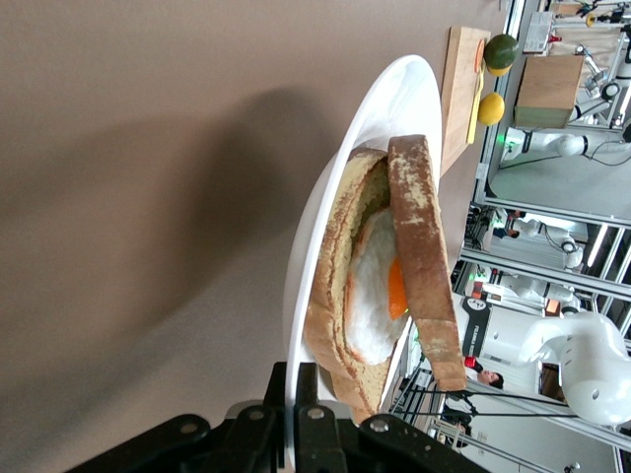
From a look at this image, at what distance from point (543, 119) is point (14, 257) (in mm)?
3080

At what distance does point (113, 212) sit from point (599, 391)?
0.76 metres

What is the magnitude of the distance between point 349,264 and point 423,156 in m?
0.06

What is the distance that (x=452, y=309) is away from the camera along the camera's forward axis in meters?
0.17

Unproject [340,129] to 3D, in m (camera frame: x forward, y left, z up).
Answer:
(0.325, -0.019, 0.095)

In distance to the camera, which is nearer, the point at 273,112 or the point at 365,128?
the point at 365,128

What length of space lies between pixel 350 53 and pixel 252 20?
127mm

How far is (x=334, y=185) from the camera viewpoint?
0.13 meters

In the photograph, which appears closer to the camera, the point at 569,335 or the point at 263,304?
the point at 263,304

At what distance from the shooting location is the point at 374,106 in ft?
0.58

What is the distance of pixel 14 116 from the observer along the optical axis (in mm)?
118

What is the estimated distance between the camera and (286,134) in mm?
253

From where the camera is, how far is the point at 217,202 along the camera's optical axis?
0.686 ft

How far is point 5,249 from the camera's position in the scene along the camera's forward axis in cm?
12.4

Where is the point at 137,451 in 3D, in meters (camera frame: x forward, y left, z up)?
(0.099, 0.047, -0.055)

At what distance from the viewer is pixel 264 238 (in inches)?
10.14

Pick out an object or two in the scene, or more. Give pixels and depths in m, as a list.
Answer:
- fried egg (380,296): 0.186 m
- plate (330,187): 0.130 m

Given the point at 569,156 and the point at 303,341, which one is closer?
the point at 303,341
